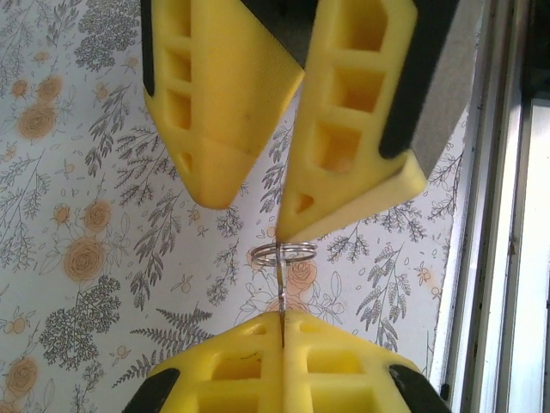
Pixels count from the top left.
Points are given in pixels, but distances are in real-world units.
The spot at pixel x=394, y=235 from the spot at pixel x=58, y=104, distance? About 37.6 cm, straight-line.
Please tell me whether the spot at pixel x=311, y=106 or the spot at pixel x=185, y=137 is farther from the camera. It's the spot at pixel x=185, y=137.
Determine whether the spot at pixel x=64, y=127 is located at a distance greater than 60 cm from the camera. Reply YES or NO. NO
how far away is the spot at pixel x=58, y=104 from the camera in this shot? Roughly 36.5 cm from the viewpoint.
